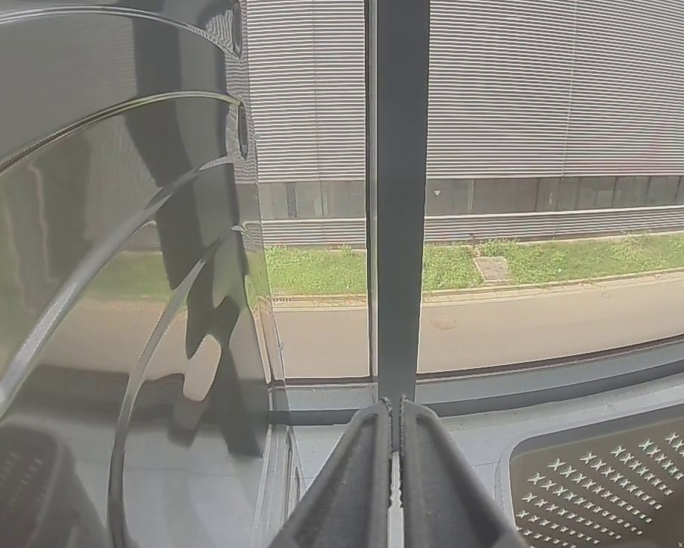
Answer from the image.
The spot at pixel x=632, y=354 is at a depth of 83.0 cm.
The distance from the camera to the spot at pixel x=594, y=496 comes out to 42.3 cm.
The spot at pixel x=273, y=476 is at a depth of 38.6 cm.
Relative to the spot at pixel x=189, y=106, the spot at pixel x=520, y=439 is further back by 16.4 cm.
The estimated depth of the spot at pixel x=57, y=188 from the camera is 10.2 cm.
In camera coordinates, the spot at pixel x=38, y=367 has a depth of 9.5 cm.
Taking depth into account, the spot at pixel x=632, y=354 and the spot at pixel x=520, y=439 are 71.6 cm apart.
